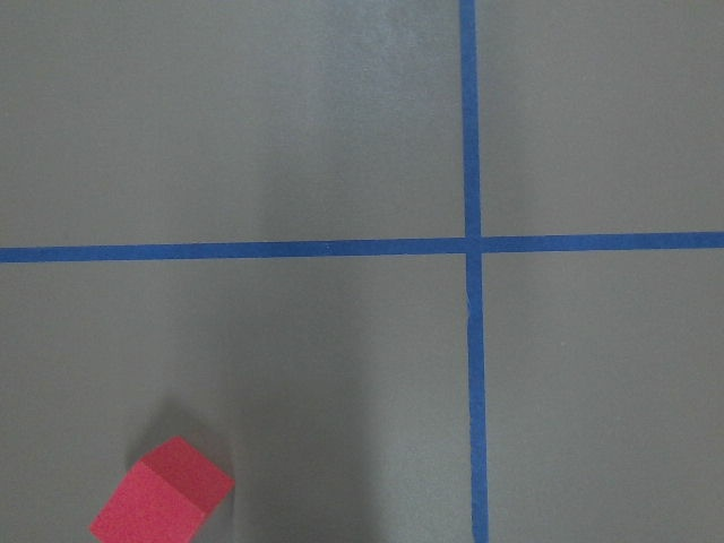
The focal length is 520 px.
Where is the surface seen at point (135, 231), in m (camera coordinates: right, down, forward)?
(-0.151, -0.025, 0.346)

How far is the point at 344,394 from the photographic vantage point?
0.33 m

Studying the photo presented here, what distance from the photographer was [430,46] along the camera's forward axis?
1.099 ft

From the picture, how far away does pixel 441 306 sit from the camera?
33.1cm

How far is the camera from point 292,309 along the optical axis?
33.7cm

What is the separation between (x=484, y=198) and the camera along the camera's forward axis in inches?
13.01

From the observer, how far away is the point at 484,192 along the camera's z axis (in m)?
0.33

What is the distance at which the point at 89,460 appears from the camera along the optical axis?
0.34 m

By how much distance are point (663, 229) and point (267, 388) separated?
26.8 cm

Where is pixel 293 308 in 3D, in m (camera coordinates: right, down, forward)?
(-0.044, 0.025, 0.337)

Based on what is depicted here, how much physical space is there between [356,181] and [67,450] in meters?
0.26

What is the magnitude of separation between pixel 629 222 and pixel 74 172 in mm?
362

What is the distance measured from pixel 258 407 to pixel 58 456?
0.14 metres

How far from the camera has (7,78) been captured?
35.4cm

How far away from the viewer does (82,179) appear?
34.9cm

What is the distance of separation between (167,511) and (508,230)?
258 millimetres

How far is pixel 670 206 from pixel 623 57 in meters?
0.10

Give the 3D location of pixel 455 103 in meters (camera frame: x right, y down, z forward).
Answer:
(0.059, -0.106, 0.333)
